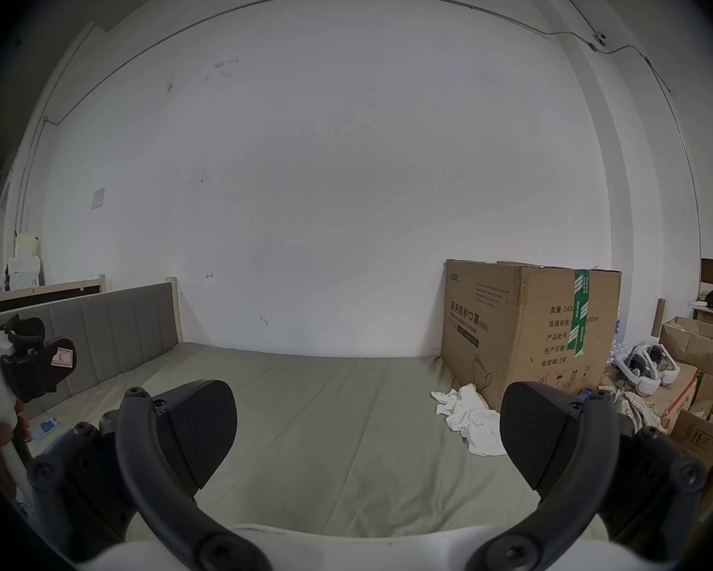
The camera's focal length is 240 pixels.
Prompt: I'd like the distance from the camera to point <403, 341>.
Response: 118.9 centimetres

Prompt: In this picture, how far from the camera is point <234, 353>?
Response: 112.3 centimetres

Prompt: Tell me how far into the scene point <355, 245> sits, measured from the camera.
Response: 113.6 centimetres

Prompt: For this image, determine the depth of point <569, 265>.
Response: 110.5 centimetres

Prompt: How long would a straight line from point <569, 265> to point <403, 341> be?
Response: 117.6 centimetres

